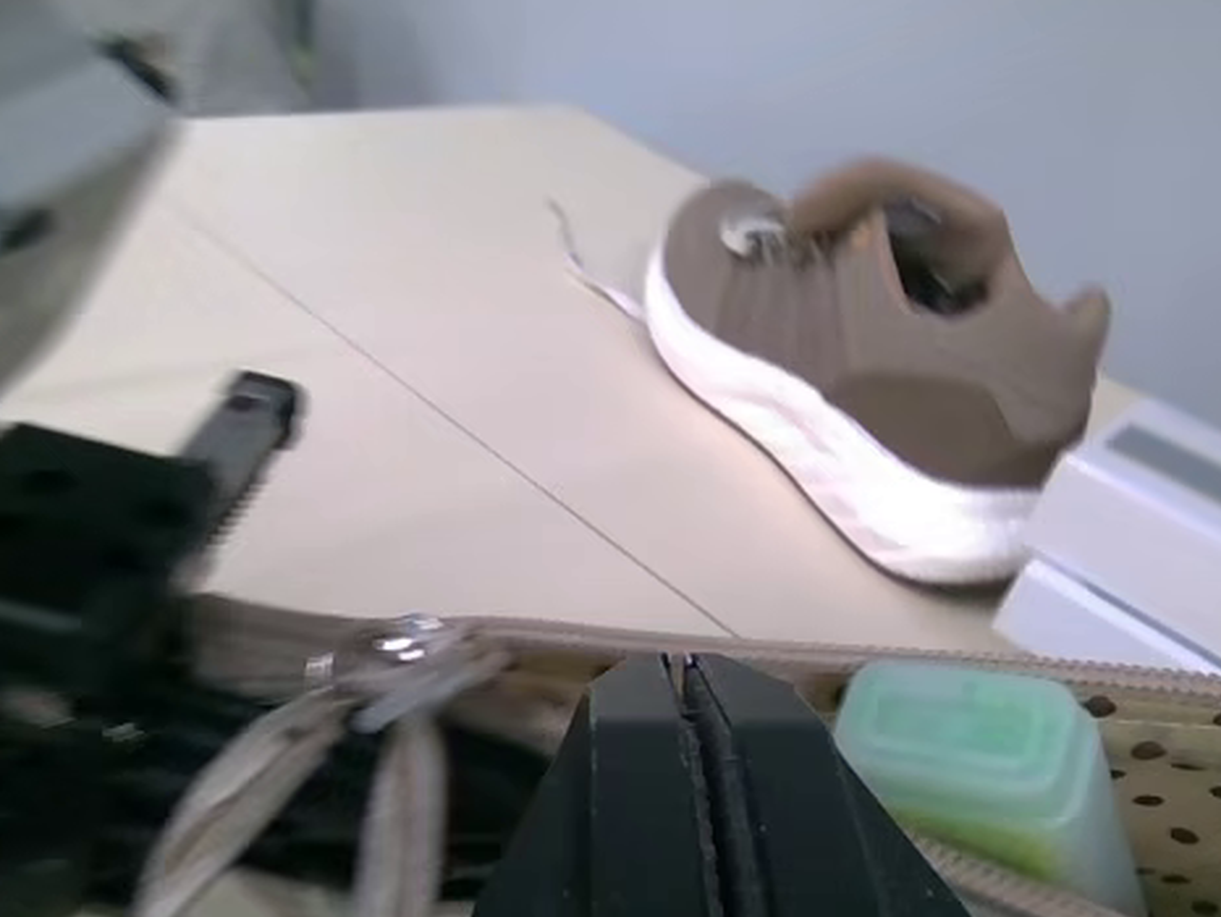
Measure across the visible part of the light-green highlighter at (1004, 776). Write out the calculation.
Real size ≈ 2.0 cm
Endpoints: (974, 856), (1042, 680)
Size in pixels = √((1042 − 974)² + (856 − 680)²) = 189 px
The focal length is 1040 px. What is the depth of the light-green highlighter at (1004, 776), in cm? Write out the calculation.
Depth = focal length × real size ÷ size in pixels = 1040 × 2.0 ÷ 189 = 11.0 cm
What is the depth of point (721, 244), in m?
0.463
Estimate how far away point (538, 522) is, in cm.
38.0
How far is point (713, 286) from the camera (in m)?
0.459
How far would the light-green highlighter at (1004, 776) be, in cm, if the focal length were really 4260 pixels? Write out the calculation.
Depth = focal length × real size ÷ size in pixels = 4260 × 2.0 ÷ 189 = 45.1 cm
